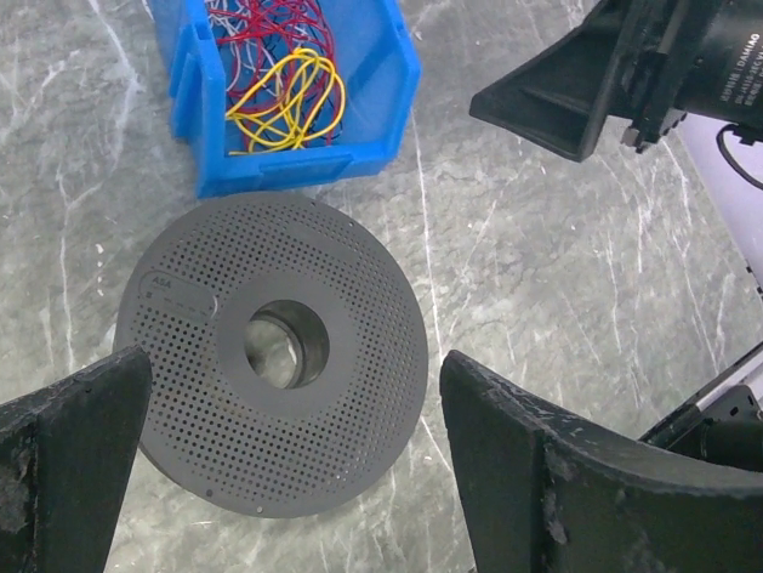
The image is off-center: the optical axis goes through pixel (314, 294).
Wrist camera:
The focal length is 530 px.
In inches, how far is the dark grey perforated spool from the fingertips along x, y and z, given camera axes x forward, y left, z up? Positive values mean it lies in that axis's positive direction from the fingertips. (6.0, 0.6, -2.9)
